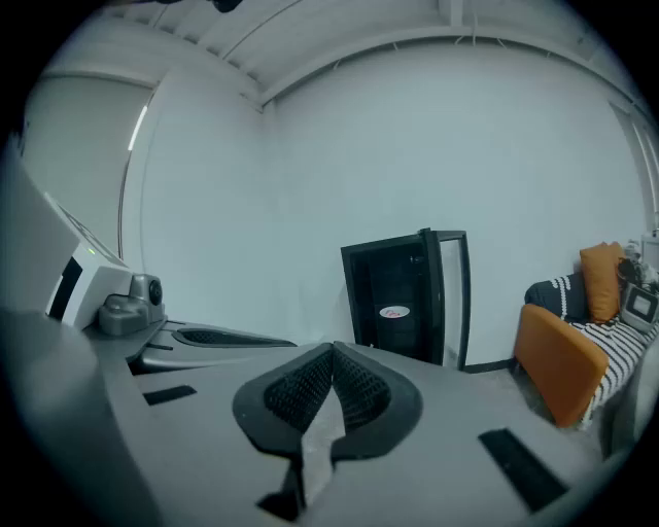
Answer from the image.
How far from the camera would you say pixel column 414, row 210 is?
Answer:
87.0 cm
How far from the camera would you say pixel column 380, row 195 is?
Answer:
94.5 cm
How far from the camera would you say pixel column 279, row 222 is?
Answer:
130.8 cm
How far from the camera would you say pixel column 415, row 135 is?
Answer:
78.7 cm
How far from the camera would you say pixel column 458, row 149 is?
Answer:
68.5 cm
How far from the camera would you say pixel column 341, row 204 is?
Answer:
106.3 cm
